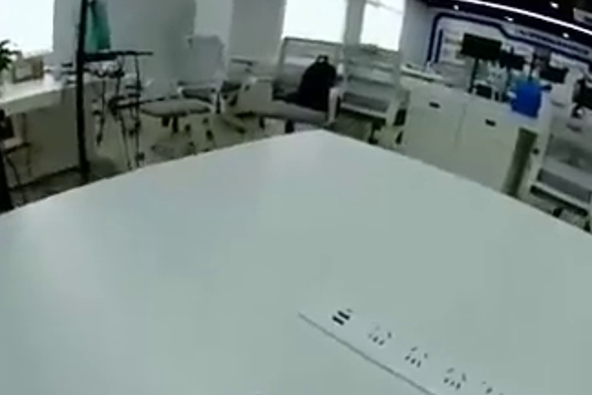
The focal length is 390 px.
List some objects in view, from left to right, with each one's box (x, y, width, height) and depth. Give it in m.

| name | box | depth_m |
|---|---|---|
| white office chair | [139, 35, 86, 120] | 2.926 |
| white office chair | [232, 37, 112, 95] | 2.715 |
| black backpack | [292, 55, 46, 57] | 2.452 |
| white office chair | [331, 46, 75, 97] | 2.535 |
| white cabinet | [400, 82, 66, 90] | 2.341 |
| white cabinet | [455, 97, 66, 93] | 2.180 |
| black monitor | [460, 33, 42, 27] | 4.519 |

